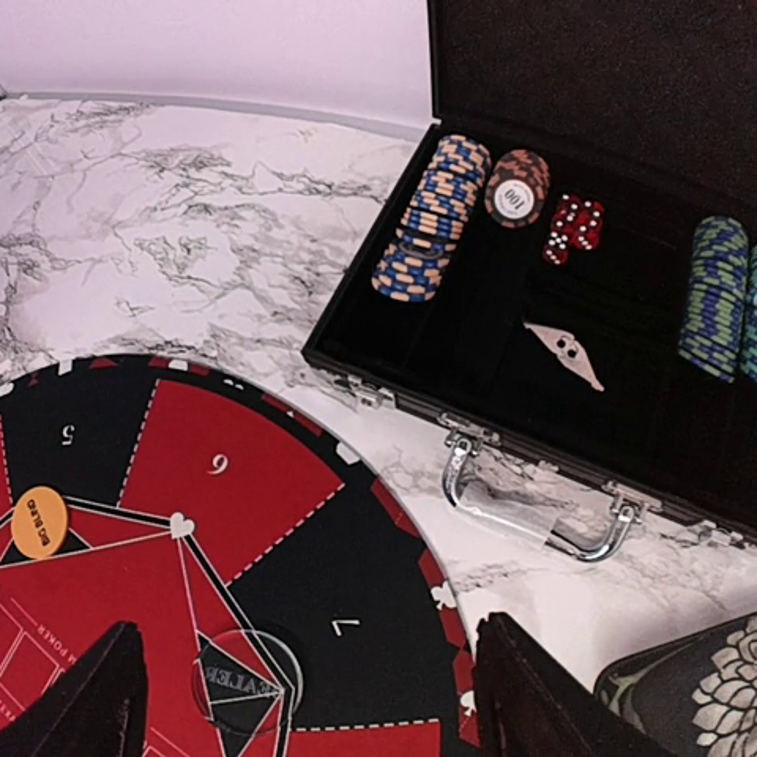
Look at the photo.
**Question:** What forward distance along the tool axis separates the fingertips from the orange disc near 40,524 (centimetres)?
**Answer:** 18.6 centimetres.

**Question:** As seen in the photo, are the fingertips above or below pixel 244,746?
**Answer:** Above.

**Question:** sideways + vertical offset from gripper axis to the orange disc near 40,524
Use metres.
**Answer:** 0.175 metres left; 0.142 metres down.

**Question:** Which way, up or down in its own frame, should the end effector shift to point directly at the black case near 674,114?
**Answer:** Up.

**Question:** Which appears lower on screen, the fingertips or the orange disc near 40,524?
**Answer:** The fingertips.

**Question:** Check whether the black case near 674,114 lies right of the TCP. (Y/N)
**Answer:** Y.

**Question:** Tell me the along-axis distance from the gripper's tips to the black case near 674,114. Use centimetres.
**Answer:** 23.4 centimetres.

